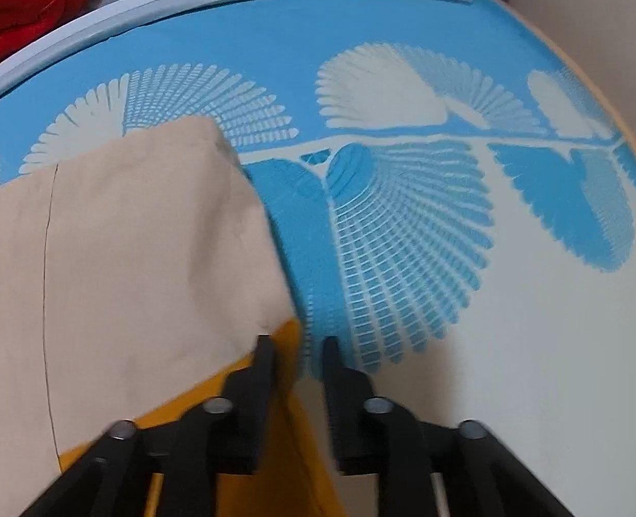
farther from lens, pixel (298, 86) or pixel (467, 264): pixel (298, 86)
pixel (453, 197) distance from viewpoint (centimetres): 23.4
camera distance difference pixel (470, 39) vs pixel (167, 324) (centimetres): 21.8
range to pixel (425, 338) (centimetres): 18.7
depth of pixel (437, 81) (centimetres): 30.1
